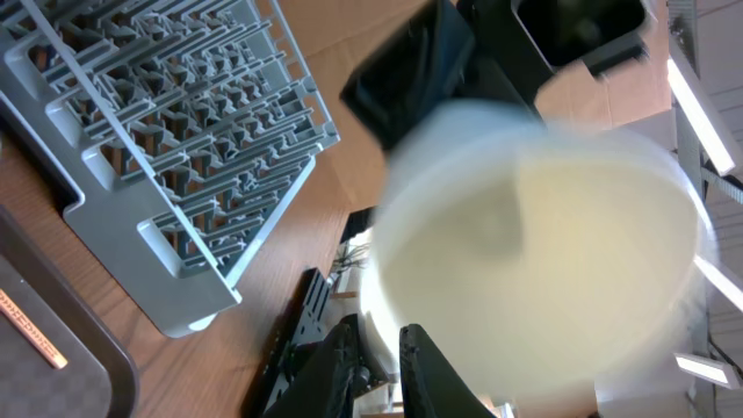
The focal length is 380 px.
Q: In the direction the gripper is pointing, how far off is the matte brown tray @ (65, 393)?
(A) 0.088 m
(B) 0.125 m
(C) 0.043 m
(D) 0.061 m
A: B
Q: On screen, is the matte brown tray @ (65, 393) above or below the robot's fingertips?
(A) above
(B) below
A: B
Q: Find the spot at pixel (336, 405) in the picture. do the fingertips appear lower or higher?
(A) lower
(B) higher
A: B
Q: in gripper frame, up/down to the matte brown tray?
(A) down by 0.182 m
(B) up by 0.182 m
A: A
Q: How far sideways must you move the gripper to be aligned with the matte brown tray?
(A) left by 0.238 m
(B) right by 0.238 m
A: A
